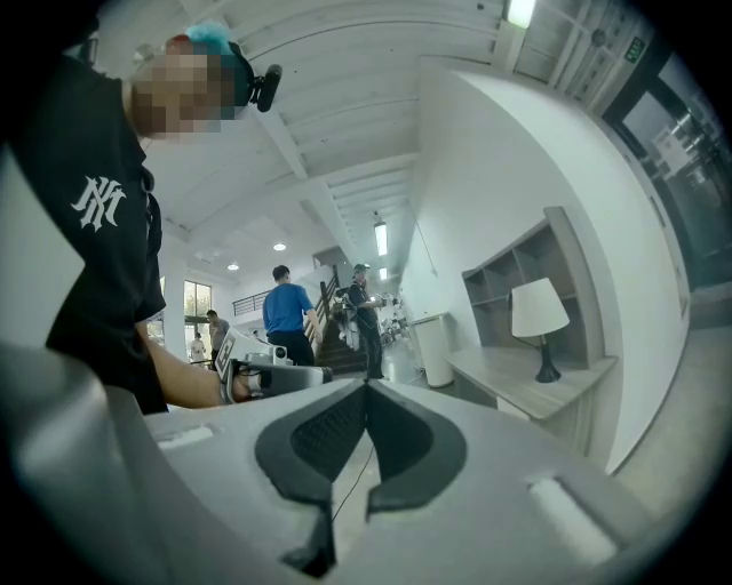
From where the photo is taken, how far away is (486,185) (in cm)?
83.3

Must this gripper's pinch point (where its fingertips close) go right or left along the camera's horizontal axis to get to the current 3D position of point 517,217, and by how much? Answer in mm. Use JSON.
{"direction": "right", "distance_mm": 780}

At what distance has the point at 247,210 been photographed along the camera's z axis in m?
1.830

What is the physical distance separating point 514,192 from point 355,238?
300.0 cm

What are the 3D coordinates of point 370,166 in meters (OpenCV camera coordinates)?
(0.016, -1.438, 1.723)

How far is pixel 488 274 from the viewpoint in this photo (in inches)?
36.64

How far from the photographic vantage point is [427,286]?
9.674ft

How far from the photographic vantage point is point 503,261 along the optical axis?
818mm

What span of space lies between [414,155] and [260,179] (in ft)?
5.865

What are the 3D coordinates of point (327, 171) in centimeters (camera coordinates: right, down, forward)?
(-44.1, -129.1, 161.8)

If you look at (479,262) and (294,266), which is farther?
(294,266)

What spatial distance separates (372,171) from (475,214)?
1.414 meters

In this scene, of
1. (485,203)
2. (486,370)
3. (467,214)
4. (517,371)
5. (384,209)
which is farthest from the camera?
(384,209)

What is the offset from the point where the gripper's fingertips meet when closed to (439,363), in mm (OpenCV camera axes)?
(804, 760, 1664)

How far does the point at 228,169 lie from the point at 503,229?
2529 mm

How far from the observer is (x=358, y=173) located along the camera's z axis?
1802 mm

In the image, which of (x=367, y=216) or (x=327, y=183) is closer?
(x=327, y=183)

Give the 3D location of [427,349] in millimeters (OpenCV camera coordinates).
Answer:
(654, 644, 1818)

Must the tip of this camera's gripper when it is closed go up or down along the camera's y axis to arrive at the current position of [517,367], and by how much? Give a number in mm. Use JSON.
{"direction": "down", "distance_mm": 299}

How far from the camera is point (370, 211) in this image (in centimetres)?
272.6

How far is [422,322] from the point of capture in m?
1.864

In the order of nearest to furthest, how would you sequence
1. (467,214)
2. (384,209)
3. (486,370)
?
1. (486,370)
2. (467,214)
3. (384,209)

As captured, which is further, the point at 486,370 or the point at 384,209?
the point at 384,209

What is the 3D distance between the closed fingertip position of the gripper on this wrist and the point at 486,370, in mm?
931

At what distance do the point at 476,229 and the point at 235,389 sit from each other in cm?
147.1

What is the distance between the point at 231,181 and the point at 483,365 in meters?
2.827

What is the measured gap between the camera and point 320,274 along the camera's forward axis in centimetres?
419.7
